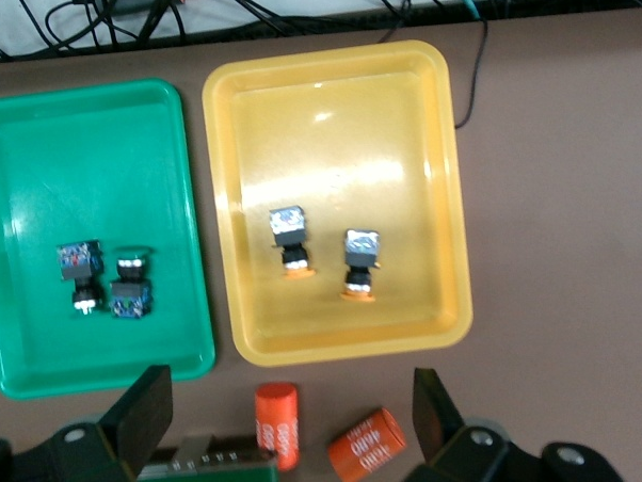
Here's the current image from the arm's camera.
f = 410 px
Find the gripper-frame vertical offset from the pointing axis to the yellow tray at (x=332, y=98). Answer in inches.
The TCP, moving up or down in the gripper's own frame to center on the yellow tray at (x=332, y=98), needs to go 6.7 inches up.

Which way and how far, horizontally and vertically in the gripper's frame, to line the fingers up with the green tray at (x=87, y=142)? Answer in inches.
The sideways and vertical offset from the gripper's axis to the green tray at (x=87, y=142) is 10.2 inches to the left and 4.8 inches up.

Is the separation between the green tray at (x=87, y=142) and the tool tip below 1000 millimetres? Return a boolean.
True

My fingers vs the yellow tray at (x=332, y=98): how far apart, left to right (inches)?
The left/right gap between the gripper fingers and the yellow tray at (x=332, y=98) measures 0.9 inches to the right.

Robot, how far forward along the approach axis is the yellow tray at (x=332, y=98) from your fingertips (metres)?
In the gripper's forward direction, the gap from the tips to the yellow tray at (x=332, y=98) measures 0.328 metres.

